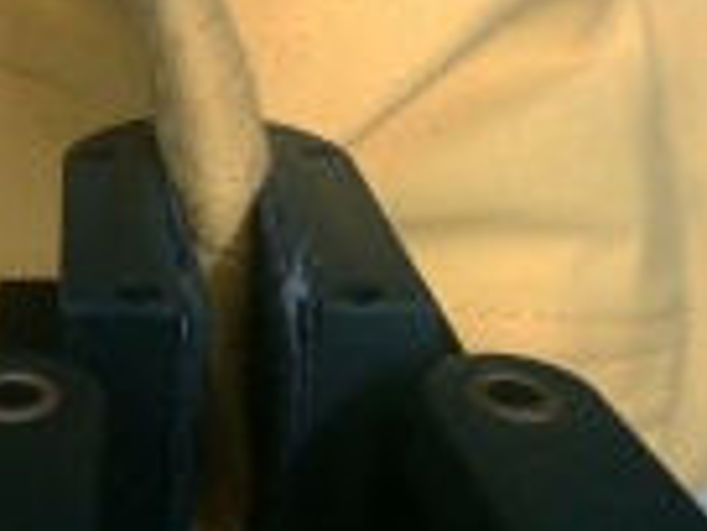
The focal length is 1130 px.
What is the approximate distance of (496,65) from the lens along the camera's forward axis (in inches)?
6.04

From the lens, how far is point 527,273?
0.15 meters

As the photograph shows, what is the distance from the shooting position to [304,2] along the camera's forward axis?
138 millimetres

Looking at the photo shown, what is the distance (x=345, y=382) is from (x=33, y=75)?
7.1 centimetres

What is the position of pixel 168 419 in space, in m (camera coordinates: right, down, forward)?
(-0.014, 0.011, 0.083)

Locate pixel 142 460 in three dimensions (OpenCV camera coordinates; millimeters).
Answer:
(-16, 14, 83)

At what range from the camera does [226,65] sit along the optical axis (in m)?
0.10

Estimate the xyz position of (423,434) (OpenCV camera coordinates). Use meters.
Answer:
(0.004, 0.011, 0.076)

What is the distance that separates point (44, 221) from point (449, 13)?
0.06m

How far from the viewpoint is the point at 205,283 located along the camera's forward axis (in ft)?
0.32

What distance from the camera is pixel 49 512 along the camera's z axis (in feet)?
0.20

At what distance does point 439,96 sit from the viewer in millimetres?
149

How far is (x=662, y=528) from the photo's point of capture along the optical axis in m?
0.07

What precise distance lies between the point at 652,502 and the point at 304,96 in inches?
3.04

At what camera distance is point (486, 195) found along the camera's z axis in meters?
0.15
